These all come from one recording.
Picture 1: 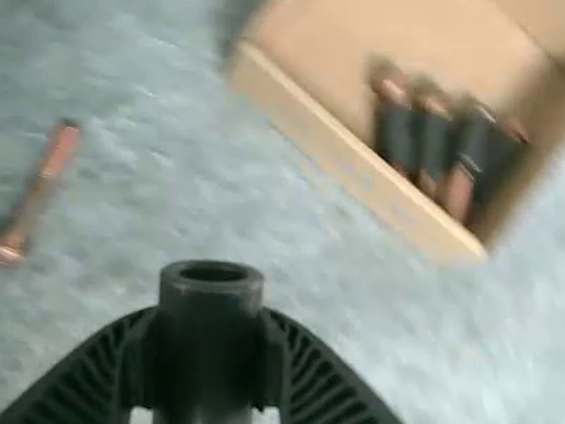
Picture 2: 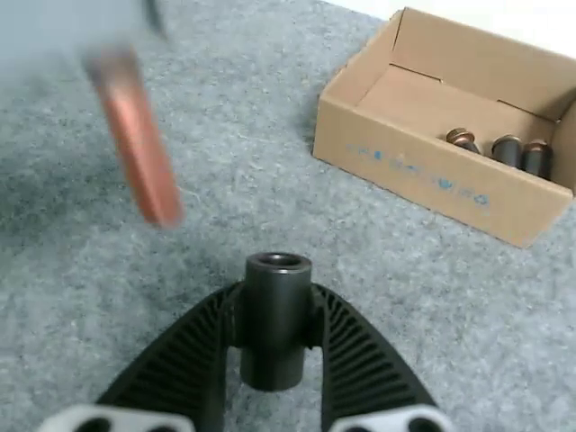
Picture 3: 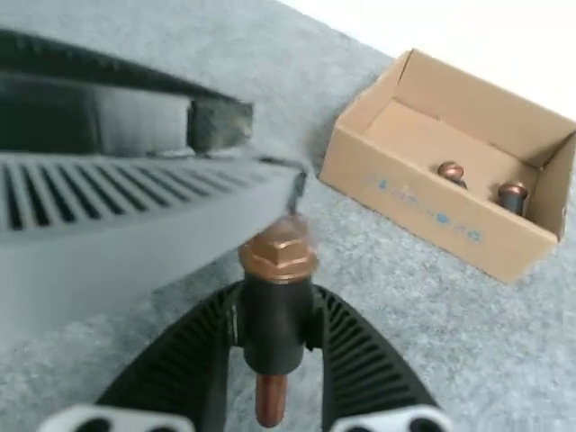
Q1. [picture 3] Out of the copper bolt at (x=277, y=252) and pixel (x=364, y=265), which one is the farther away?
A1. Pixel (x=364, y=265), it's more distant.

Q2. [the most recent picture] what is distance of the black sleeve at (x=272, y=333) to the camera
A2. The depth is 114 millimeters.

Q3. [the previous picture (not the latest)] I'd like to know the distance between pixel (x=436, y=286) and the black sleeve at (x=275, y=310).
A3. approx 143 millimeters

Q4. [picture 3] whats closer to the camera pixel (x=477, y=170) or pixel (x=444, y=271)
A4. Should be pixel (x=444, y=271).

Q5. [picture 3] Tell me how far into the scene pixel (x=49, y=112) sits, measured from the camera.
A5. 90 millimeters from the camera.

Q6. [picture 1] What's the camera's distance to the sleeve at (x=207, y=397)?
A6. Looks like 118 millimeters.

